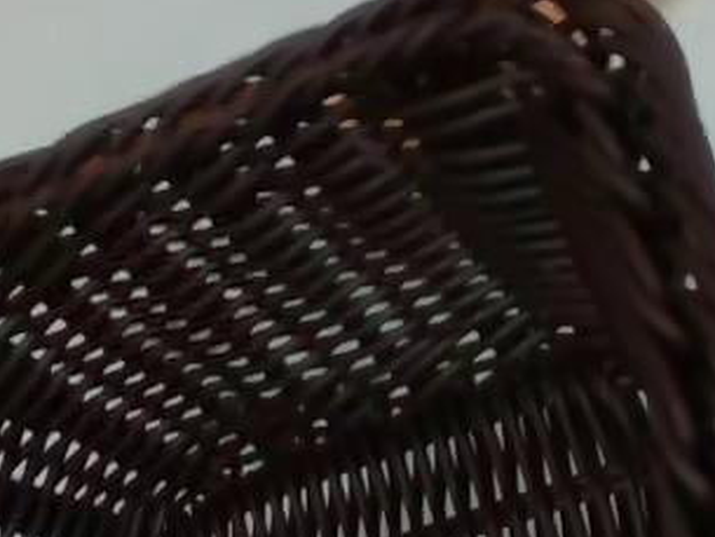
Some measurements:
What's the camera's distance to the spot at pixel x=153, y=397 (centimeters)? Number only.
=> 39.9
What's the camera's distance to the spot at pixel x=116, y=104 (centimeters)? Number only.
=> 55.7
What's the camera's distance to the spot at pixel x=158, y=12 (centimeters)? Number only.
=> 57.5
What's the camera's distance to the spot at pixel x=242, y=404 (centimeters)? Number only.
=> 40.8
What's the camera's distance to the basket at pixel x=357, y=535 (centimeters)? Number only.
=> 39.1
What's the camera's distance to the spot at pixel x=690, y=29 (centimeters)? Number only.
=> 46.9
